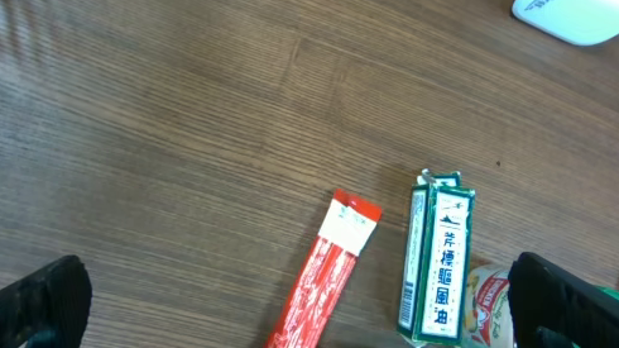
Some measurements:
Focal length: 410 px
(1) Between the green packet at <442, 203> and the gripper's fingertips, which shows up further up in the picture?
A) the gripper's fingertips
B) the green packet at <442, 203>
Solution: B
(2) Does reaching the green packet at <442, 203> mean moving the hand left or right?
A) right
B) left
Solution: A
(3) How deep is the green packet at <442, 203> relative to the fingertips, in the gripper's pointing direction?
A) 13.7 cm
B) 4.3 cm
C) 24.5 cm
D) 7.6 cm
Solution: A
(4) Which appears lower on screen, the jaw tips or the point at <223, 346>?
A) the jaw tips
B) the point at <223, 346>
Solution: B
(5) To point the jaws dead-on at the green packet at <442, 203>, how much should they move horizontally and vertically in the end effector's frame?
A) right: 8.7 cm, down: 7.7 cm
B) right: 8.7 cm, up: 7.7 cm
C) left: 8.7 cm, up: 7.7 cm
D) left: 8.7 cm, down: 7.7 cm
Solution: A
